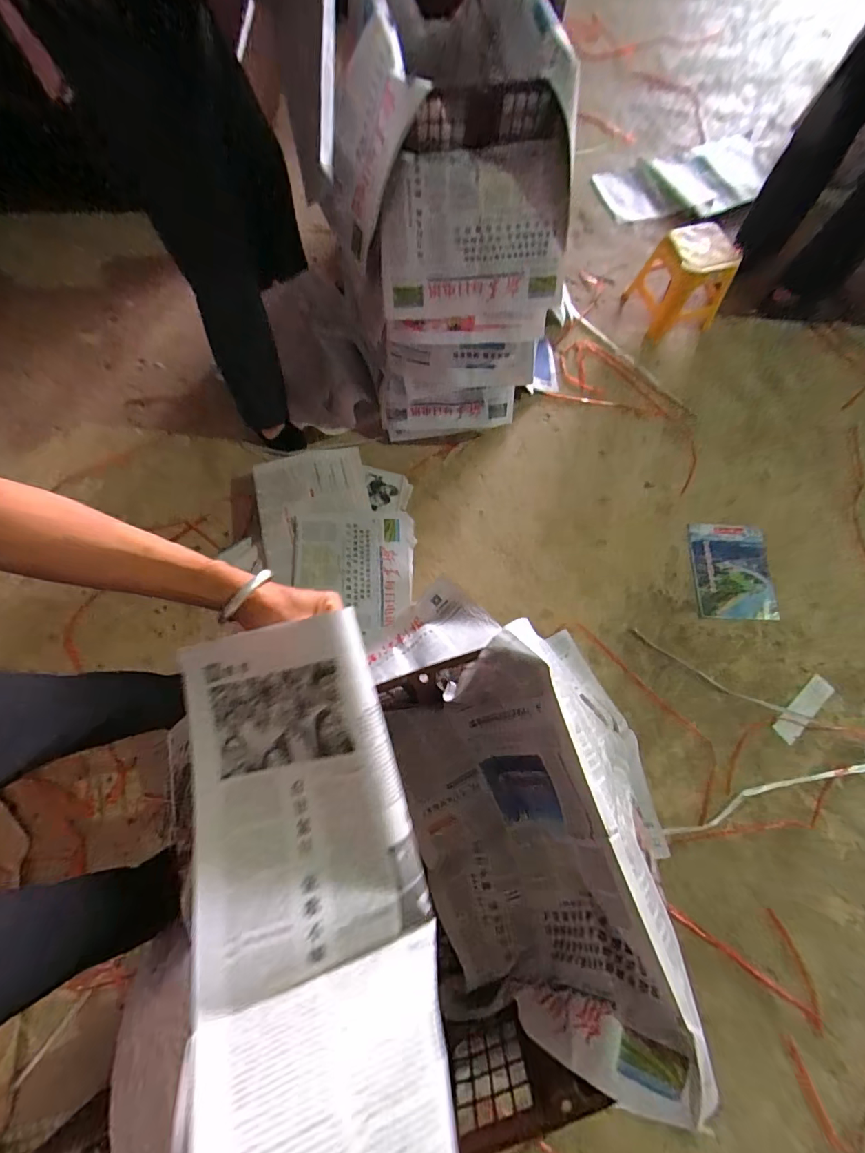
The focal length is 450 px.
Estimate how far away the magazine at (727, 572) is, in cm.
120.2
